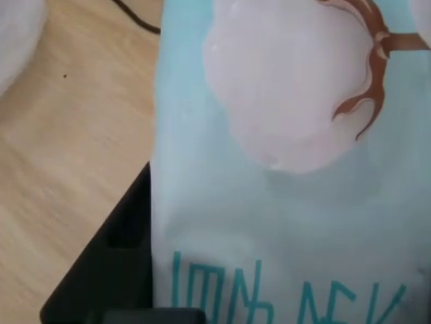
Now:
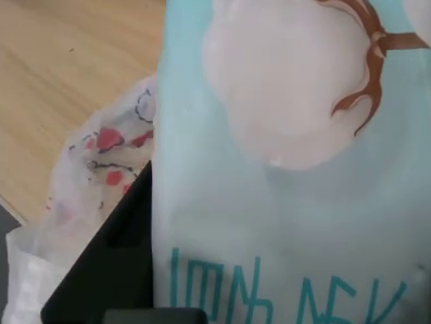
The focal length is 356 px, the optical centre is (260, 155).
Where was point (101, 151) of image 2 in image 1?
out of view
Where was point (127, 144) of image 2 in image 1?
out of view
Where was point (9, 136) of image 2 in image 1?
out of view
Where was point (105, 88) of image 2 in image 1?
out of view
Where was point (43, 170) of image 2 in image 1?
out of view
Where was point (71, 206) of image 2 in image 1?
out of view
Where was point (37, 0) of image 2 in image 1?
out of view
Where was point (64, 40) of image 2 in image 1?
out of view
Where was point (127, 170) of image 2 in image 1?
out of view
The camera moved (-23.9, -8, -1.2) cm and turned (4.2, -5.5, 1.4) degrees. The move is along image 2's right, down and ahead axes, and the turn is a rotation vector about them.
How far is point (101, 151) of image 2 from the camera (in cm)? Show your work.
Match in image 1: out of view, so can't triangulate
Depth by eye: about 33.4 cm
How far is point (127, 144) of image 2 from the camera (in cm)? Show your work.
Match in image 1: out of view, so can't triangulate
Depth by eye: about 36.0 cm
